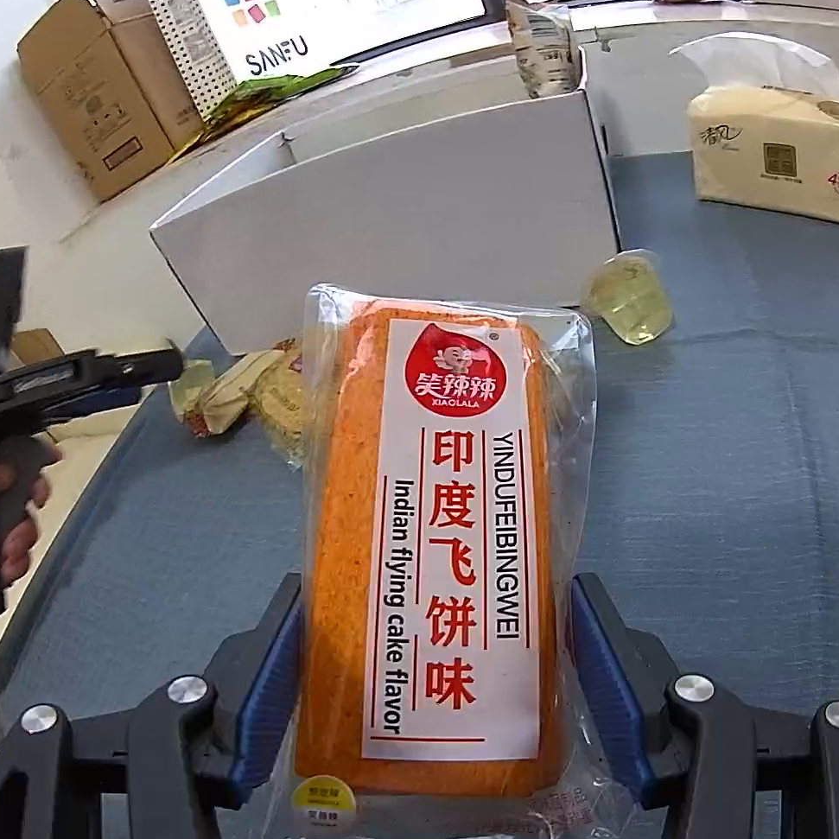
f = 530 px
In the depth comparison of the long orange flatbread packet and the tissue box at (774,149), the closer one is the long orange flatbread packet.
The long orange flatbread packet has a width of 5.2 centimeters.
